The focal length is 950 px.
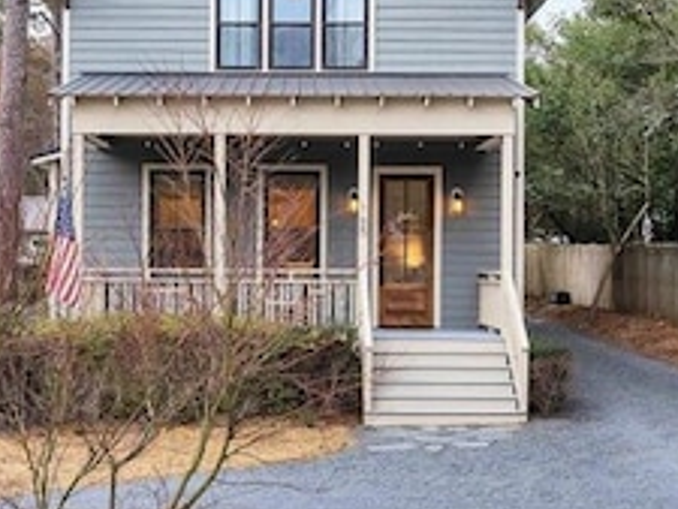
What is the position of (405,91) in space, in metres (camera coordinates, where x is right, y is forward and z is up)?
(0.83, 12.55, 2.12)

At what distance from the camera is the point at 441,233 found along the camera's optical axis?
14.9m

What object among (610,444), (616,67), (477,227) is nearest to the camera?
(610,444)

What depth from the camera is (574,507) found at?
7917mm

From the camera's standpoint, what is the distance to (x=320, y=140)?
555 inches

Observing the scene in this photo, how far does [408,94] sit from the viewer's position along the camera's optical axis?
12.5 m

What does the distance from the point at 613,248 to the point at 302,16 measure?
13.4 metres

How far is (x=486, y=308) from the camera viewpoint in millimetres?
14426

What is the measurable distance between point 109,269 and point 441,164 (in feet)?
17.6

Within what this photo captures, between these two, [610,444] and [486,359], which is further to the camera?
[486,359]

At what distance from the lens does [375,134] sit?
12645 mm

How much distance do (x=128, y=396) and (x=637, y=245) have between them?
65.5ft

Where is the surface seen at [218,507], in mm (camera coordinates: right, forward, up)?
(-1047, 8054, -2165)

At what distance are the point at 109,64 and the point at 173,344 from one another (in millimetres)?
9934

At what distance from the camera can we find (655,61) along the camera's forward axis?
68.7 feet

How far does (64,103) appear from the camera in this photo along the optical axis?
12.6m

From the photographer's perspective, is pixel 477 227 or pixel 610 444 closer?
pixel 610 444

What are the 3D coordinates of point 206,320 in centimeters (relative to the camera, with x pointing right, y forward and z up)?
(-63, 445, -31)

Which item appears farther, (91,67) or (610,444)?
(91,67)

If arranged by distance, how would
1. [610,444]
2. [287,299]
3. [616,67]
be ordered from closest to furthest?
[610,444], [287,299], [616,67]

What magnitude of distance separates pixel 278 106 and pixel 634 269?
13916 mm

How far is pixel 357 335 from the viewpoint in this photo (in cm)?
1187

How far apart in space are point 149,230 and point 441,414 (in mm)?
5569
